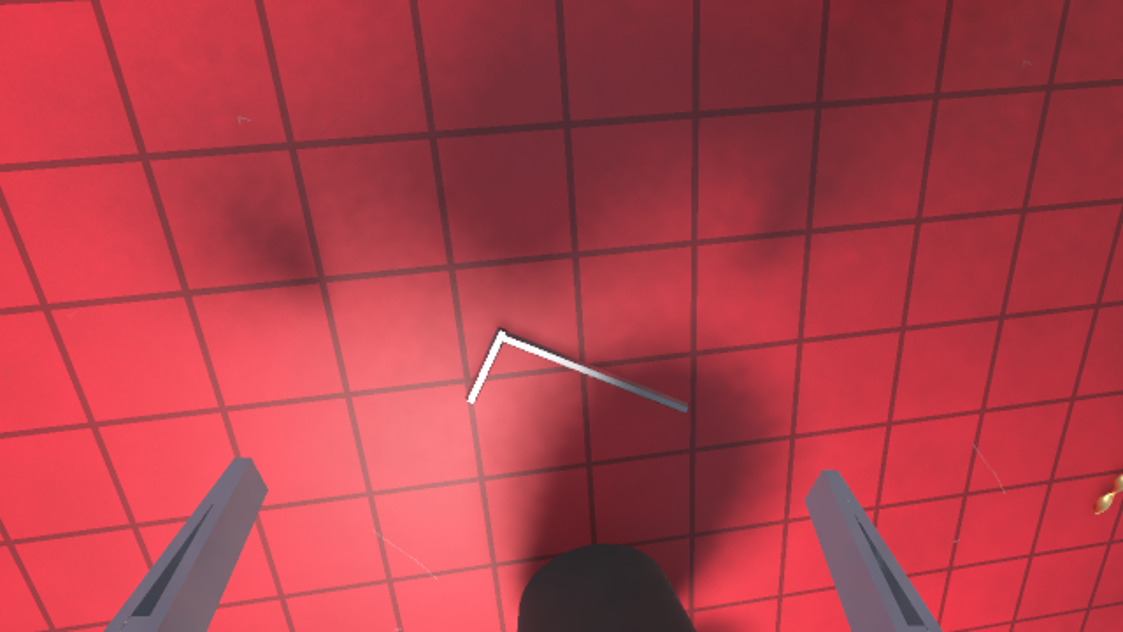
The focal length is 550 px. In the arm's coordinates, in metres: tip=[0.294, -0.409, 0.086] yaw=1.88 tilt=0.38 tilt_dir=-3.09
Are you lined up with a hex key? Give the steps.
Hex key: at (565, 362)
Going straight down, the gripper lands at: (524, 369)
Offset right in the picture ≈ 0.011 m
Offset up in the picture ≈ 0.003 m
Picture right, in the arm's axes = (cos(yaw), sin(yaw)) = (cos(1.88), sin(1.88)) = (-0.304, 0.953)
Picture up, in the arm's axes = (-sin(yaw), cos(yaw)) = (-0.953, -0.304)
Move = offset right × picture right + offset up × picture up = 0.011 × (-0.304, 0.953) + 0.003 × (-0.953, -0.304) = (-0.006, 0.010) m
New position = tip + move = (0.294, -0.409) + (-0.006, 0.010) = (0.288, -0.399) m
Distance to move = √((-0.006)² + 0.010²) = 0.012 m
Lined up (within 0.02 m)? 0.012 < 0.02, so yes
